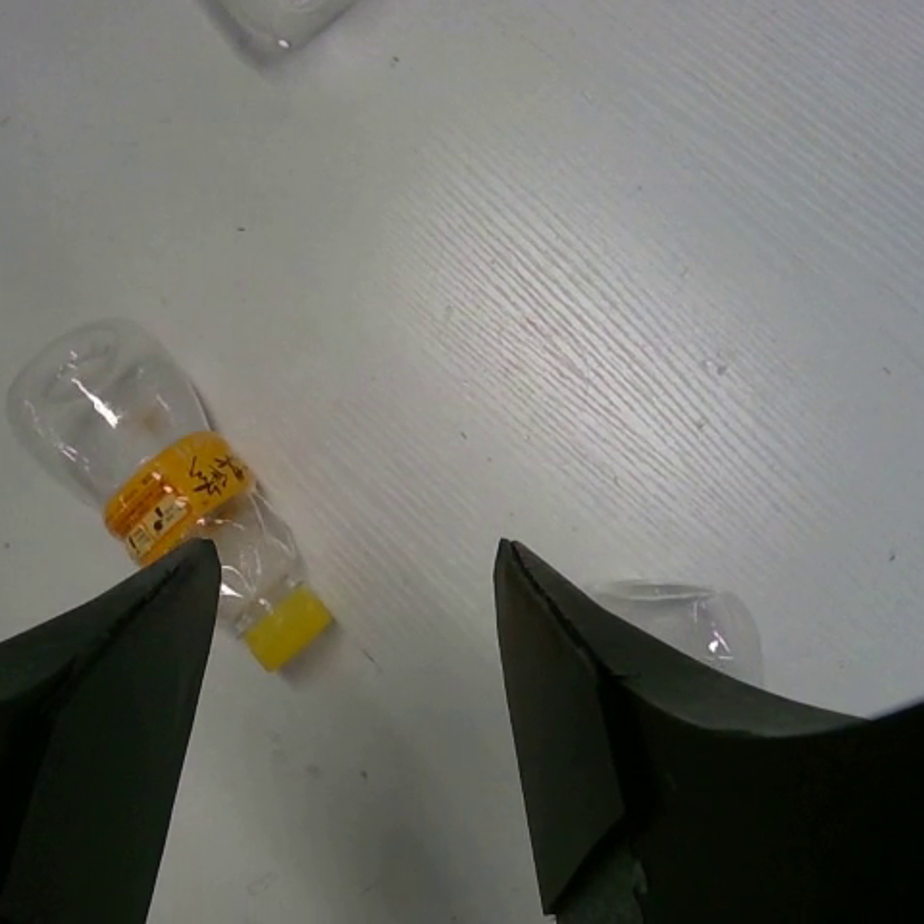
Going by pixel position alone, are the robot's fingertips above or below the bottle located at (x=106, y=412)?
In the image, the robot's fingertips are below the bottle located at (x=106, y=412).
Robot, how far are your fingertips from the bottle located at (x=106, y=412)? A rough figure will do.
I estimate 0.22 m.
